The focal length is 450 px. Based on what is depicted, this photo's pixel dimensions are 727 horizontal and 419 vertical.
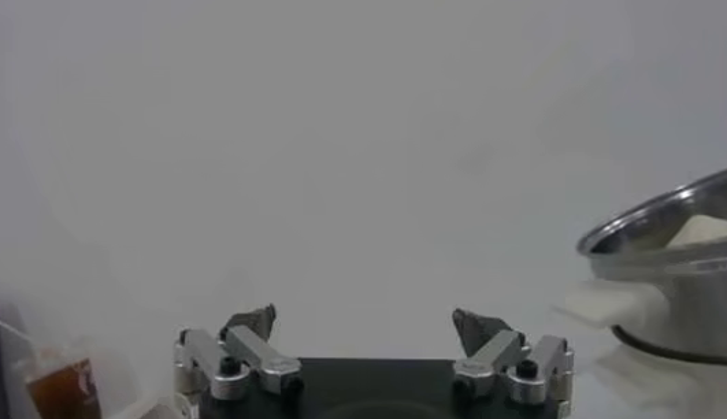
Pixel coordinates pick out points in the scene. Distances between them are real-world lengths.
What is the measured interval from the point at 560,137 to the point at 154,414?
0.74 metres

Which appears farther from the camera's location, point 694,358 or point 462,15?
point 462,15

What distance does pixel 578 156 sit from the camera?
0.67m

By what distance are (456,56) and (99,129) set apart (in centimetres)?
56.1

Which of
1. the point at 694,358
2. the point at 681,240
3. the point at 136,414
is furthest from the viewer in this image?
the point at 136,414

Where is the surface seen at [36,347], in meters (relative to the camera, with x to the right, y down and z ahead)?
(-0.525, 0.220, 0.697)

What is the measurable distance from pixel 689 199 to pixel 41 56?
2.932 feet

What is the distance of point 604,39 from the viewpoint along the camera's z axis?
2.209 ft

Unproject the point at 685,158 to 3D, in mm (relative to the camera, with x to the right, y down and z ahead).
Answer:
(466, -74, 667)

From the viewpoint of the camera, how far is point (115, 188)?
27.15 inches

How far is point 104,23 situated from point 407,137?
0.50 m

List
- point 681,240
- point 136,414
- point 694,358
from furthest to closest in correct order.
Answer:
point 136,414
point 681,240
point 694,358

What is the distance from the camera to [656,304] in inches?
11.58

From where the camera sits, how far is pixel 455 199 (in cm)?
67.1

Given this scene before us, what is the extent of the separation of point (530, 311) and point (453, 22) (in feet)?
1.44

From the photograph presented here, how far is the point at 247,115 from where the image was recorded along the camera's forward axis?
681 millimetres

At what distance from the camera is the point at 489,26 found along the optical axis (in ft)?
2.21

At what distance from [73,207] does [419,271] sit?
21.67 inches

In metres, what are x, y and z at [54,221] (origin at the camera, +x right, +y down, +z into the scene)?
(-0.492, 0.019, 0.694)

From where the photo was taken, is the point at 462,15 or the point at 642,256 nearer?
the point at 642,256

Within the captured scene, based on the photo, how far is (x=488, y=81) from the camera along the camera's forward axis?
67.2 cm

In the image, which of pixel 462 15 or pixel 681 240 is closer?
pixel 681 240

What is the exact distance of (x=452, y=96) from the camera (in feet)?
2.21
